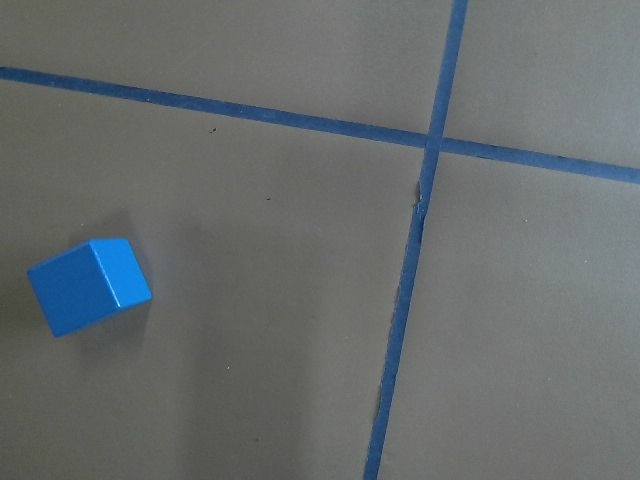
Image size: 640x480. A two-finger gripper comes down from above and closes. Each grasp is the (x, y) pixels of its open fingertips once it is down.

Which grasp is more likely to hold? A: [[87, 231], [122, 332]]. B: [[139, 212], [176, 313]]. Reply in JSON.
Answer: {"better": "A", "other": "misses"}

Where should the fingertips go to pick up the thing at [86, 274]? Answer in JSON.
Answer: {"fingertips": [[52, 253], [137, 323]]}

